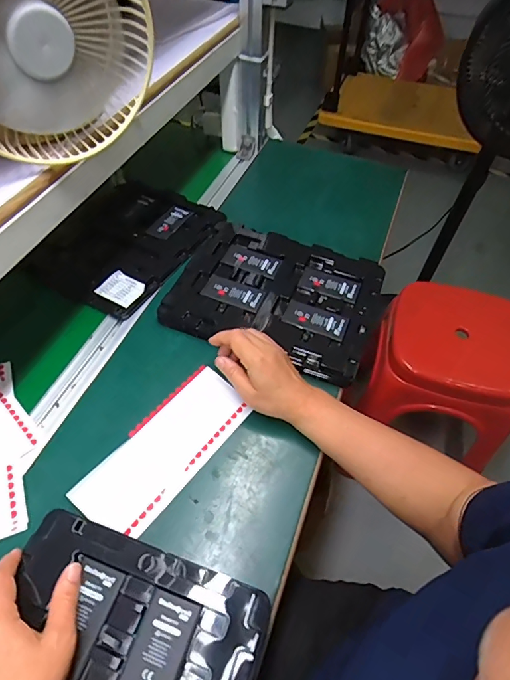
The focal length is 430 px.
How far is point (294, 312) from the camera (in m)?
0.611
